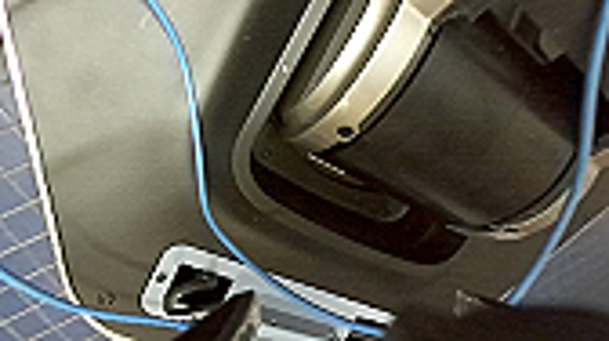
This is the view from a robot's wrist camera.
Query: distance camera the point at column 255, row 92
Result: ~192 mm
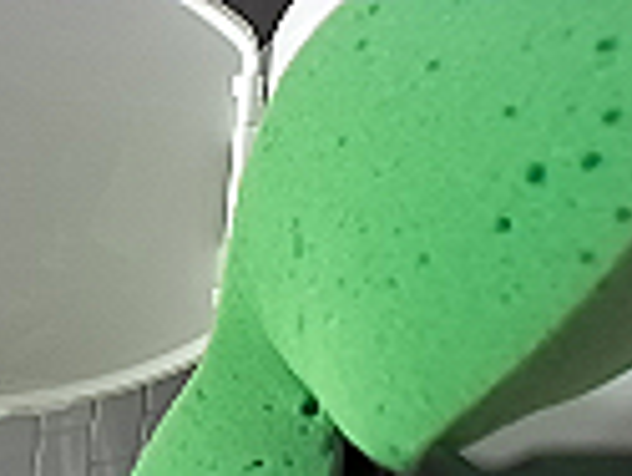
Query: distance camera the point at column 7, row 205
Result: ~347 mm
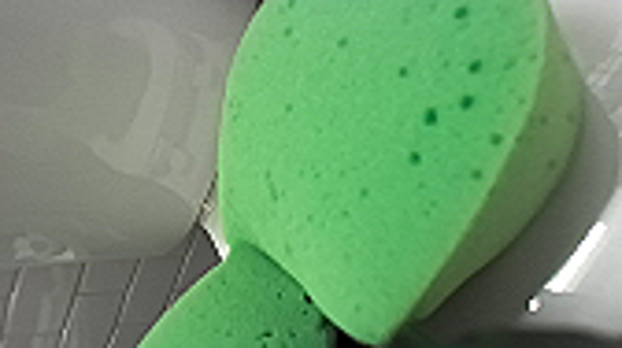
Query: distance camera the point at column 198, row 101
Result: ~293 mm
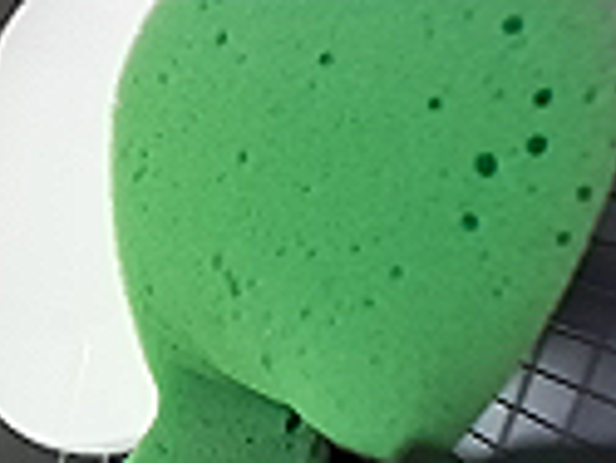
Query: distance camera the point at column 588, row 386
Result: ~476 mm
